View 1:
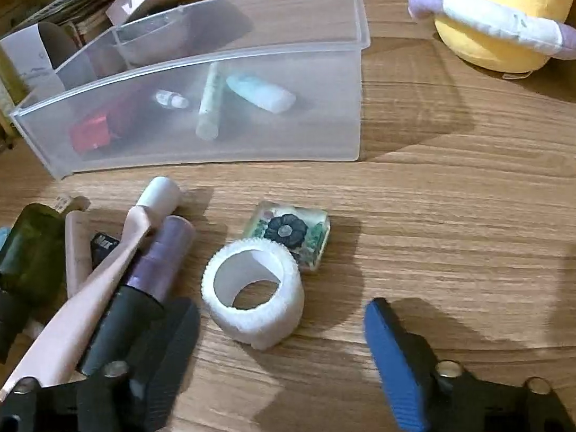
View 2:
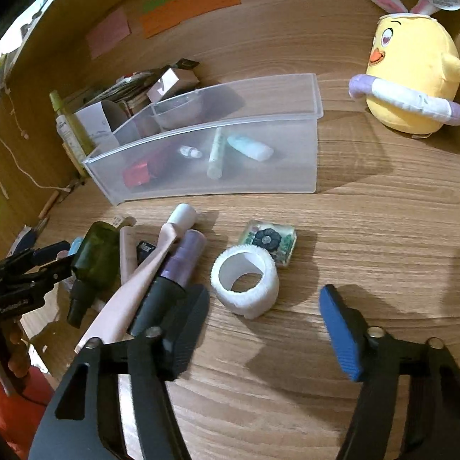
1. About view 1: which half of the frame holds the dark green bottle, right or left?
left
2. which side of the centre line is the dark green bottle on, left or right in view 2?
left
